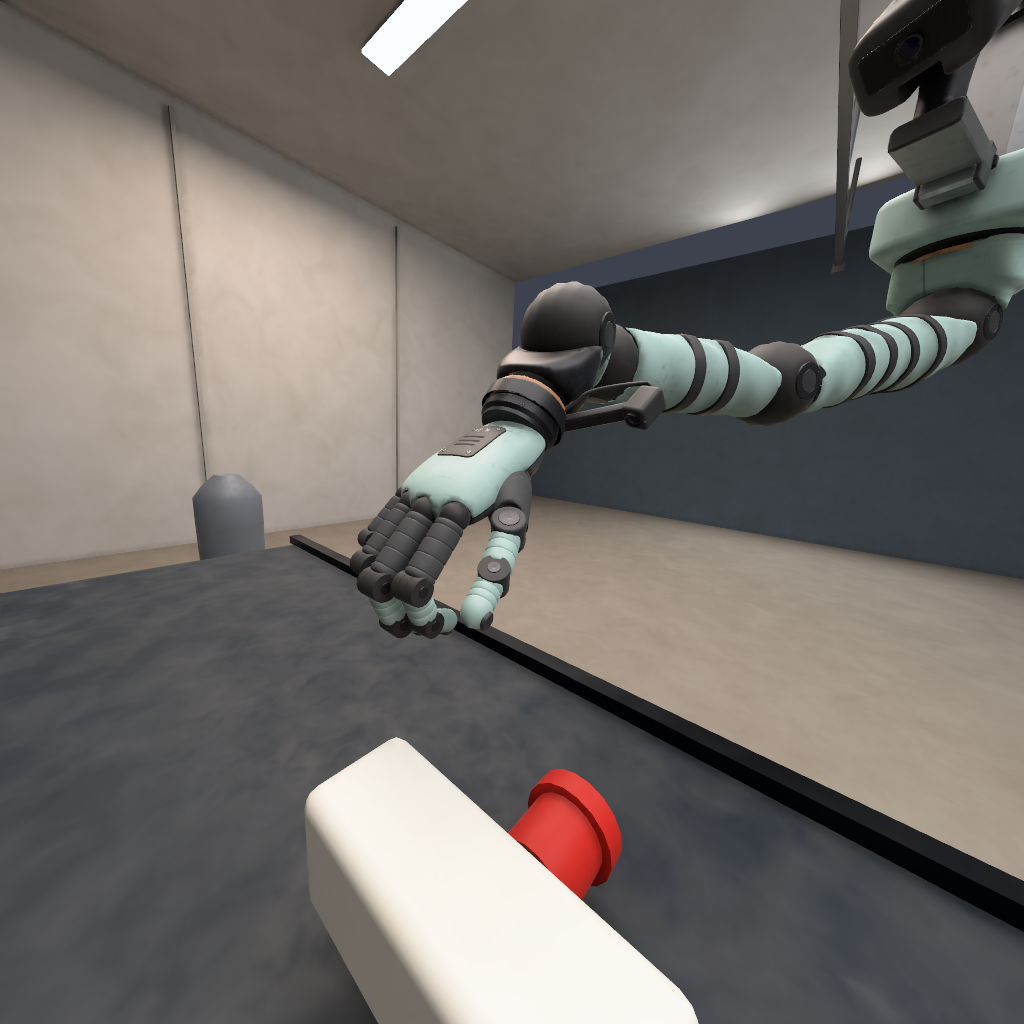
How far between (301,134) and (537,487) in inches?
217.68

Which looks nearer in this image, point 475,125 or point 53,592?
point 53,592

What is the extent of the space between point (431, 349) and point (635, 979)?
5.61 metres

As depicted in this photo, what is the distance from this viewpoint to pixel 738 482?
5250mm

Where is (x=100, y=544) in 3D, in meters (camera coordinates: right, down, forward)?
(-3.279, 0.259, 3.020)

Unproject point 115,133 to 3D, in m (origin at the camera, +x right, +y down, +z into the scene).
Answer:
(-2.865, -2.735, 2.738)

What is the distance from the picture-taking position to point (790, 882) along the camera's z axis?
0.727 feet

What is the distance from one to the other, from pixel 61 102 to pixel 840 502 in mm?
7752

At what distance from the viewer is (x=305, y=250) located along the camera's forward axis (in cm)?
377.4

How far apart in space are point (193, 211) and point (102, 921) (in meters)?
4.64

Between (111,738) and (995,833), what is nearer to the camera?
(111,738)

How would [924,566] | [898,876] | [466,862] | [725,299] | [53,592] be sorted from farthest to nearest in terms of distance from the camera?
[725,299], [924,566], [53,592], [898,876], [466,862]

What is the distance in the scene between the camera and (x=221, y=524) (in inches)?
70.47

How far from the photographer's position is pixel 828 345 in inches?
18.29

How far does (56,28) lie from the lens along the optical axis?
246.3 centimetres

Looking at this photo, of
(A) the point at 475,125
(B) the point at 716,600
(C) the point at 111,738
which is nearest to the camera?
(C) the point at 111,738

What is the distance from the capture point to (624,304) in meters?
5.97

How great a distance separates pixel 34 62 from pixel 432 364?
3477mm

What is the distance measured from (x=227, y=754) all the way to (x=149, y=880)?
8.4cm

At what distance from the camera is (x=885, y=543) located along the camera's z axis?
14.362 ft

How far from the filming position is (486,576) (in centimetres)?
18.8

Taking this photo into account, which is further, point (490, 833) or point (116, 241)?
point (116, 241)

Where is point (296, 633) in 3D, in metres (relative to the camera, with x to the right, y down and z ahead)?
(-0.260, 0.147, 0.458)
